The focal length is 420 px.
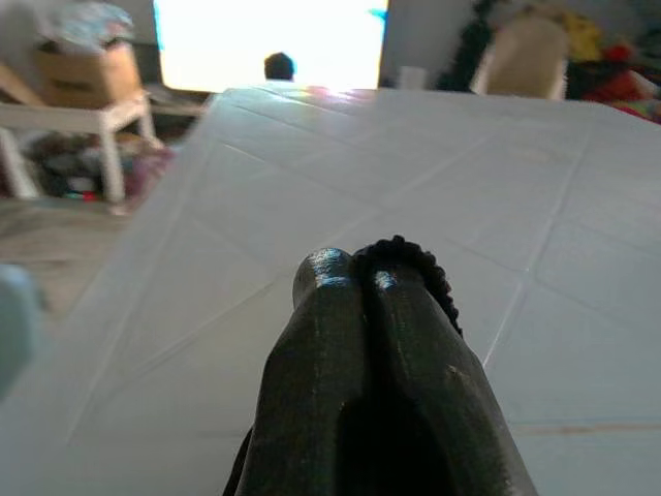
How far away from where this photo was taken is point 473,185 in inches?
13.54

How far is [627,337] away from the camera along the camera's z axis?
0.199m

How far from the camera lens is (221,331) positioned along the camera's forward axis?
0.574 ft

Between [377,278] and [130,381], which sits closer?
[377,278]

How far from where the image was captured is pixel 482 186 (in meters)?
0.344

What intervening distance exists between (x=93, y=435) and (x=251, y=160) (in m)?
0.264

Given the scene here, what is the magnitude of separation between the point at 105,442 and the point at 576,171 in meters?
0.437

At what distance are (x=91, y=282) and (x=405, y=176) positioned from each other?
24.5cm

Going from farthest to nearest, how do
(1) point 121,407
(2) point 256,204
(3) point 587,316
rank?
(2) point 256,204 > (3) point 587,316 > (1) point 121,407

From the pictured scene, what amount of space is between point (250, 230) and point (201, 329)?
8.7cm

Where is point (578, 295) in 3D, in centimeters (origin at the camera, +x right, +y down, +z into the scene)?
(13.1, 2.6, 22.4)

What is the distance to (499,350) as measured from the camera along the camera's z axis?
183mm

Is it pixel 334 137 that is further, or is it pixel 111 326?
pixel 334 137

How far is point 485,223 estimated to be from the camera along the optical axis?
28.5 centimetres

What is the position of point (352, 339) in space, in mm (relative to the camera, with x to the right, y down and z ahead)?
(3, 14, 64)

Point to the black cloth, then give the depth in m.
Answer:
(427,276), 0.088 m

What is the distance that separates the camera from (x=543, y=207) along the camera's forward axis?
319 mm

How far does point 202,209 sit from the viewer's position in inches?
10.63
